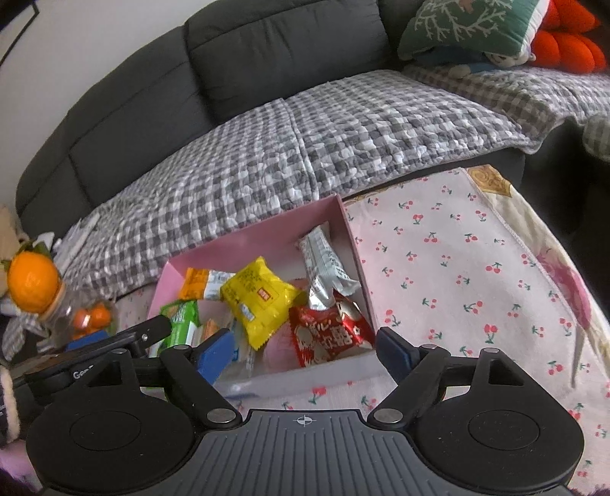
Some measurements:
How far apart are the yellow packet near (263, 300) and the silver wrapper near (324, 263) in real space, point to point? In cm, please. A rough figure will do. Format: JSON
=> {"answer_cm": 6}
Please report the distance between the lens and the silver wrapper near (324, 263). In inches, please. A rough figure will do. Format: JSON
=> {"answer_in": 9}
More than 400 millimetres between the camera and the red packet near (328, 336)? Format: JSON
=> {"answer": false}
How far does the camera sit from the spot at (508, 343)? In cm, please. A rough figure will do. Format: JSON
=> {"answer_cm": 18}
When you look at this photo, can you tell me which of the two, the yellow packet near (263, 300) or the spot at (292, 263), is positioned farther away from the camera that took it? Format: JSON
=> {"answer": "spot at (292, 263)"}
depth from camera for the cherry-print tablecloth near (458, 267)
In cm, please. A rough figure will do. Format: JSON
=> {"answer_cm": 24}
